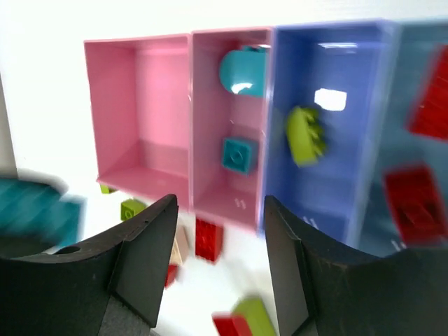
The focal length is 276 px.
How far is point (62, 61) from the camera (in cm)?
44.9
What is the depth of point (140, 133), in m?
0.39
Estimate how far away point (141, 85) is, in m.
0.37
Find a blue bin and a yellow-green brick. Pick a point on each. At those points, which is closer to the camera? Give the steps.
Blue bin: at (329, 176), depth ≈ 27.0 cm
Yellow-green brick: at (306, 135), depth ≈ 24.3 cm
Comparison: 24.3 < 27.0
Answer: yellow-green brick
